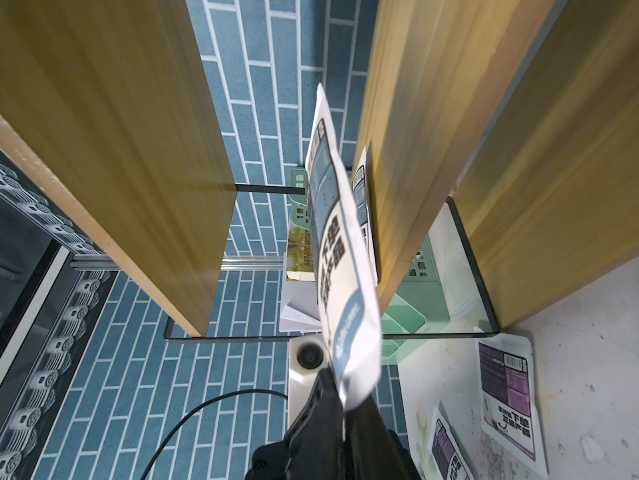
Prompt: How far away from the viewer does point [115, 235] sit? Roughly is fine. Answer in a sentence.
Response: The depth is 16 cm.

Prompt: How far away from the viewer does point [285, 108] sit? Roughly is fine. Answer in a sentence.
Response: The depth is 50 cm.

Prompt: How far away from the viewer does point [302, 98] sit? Roughly is fine. Answer in a sentence.
Response: The depth is 48 cm.

Prompt: How far away from the viewer does point [632, 410] sit? Roughly is fine. Answer in a sentence.
Response: The depth is 17 cm.

